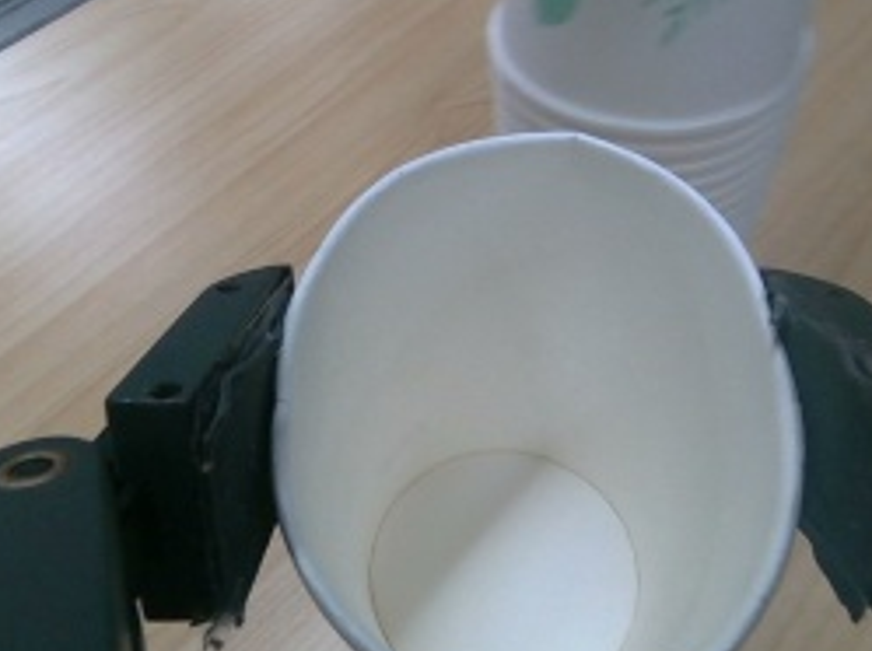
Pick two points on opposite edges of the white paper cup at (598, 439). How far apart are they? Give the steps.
Real size: about 6.2 cm
Edge pixels: (277, 413), (800, 456)
Size in pixels = sqrt((800 - 277)^2 + (456 - 413)^2) = 525 px
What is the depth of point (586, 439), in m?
0.141
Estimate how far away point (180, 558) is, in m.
0.076
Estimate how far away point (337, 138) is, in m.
0.306
